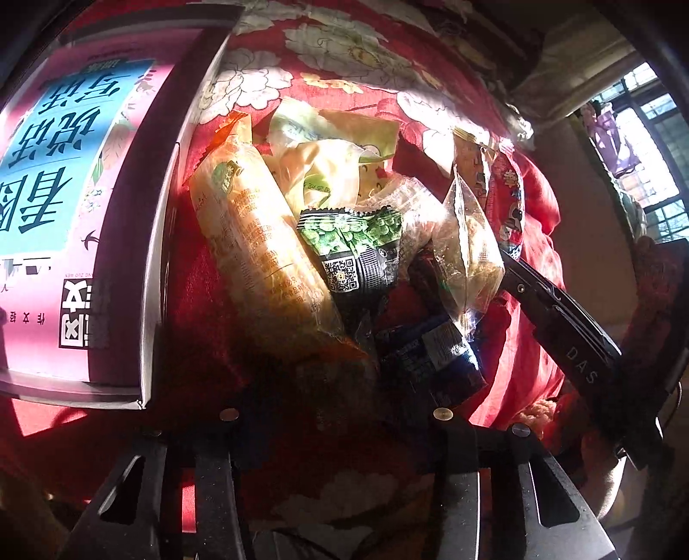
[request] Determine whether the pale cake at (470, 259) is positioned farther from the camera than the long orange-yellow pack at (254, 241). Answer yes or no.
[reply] Yes
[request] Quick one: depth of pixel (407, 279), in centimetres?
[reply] 13.9 centimetres from the camera.
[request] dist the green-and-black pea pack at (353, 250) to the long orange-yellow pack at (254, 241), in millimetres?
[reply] Just about 36 millimetres.
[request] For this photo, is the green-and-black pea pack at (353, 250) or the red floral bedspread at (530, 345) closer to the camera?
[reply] That's the green-and-black pea pack.
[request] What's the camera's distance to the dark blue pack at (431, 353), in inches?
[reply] The dark blue pack at (431, 353) sits about 4.9 inches away.
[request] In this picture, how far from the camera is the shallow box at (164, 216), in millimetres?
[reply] Roughly 80 millimetres.
